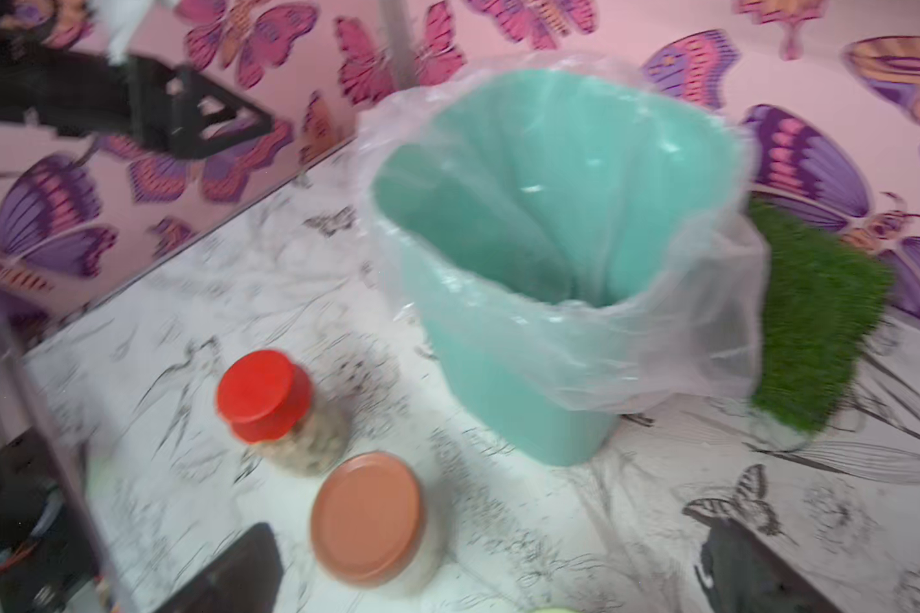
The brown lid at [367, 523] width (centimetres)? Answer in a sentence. The estimated width of the brown lid at [367, 523] is 8.3 centimeters.
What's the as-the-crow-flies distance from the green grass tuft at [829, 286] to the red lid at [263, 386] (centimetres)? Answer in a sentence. The estimated distance from the red lid at [263, 386] to the green grass tuft at [829, 286] is 57.8 centimeters.
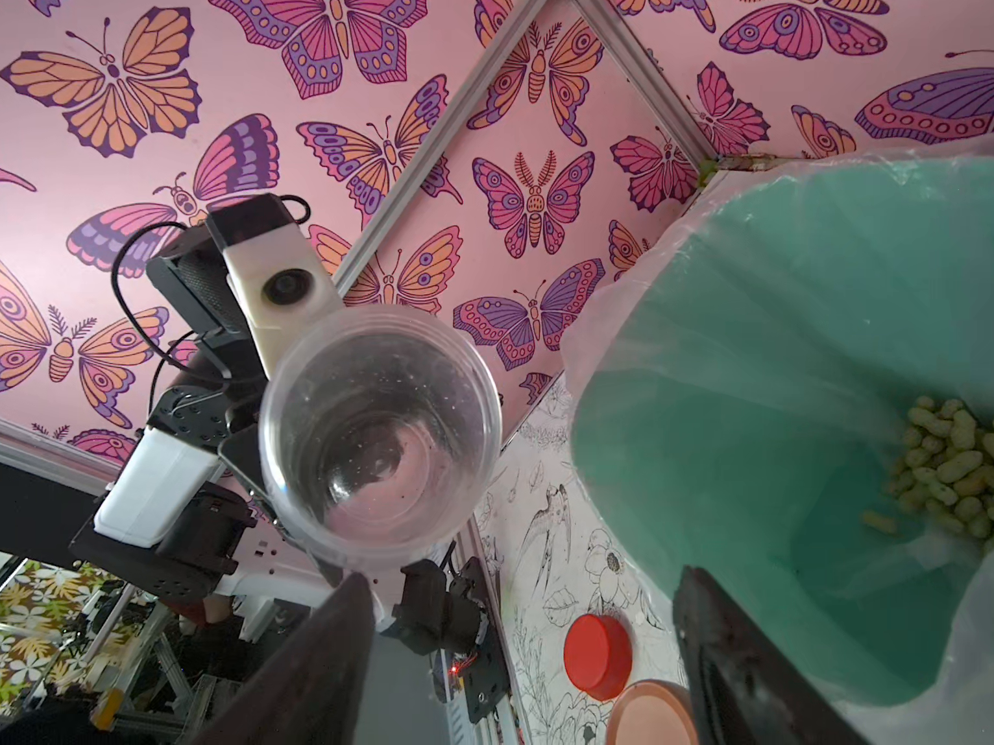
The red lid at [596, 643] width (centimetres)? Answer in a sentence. The estimated width of the red lid at [596, 643] is 7.3 centimeters.
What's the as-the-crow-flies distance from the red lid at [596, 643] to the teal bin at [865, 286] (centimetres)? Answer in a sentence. The estimated distance from the teal bin at [865, 286] to the red lid at [596, 643] is 39.5 centimeters.
